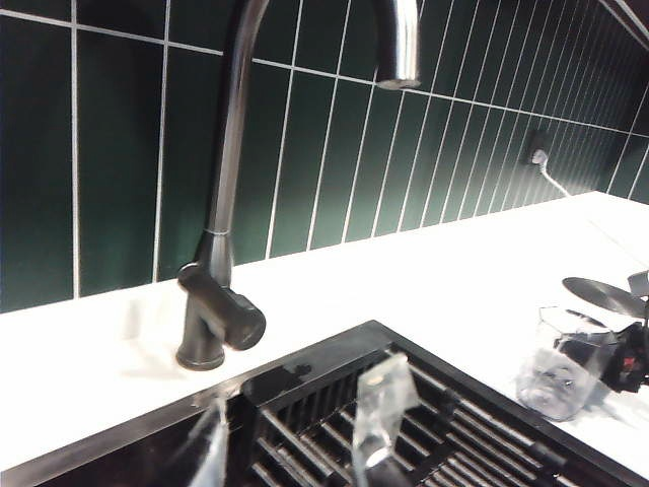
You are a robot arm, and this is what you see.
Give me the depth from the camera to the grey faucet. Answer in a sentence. Measured from the camera, the grey faucet is 37.9 centimetres away.
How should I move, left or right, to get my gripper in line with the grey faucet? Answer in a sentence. With the gripper as reference, the grey faucet sits to the left.
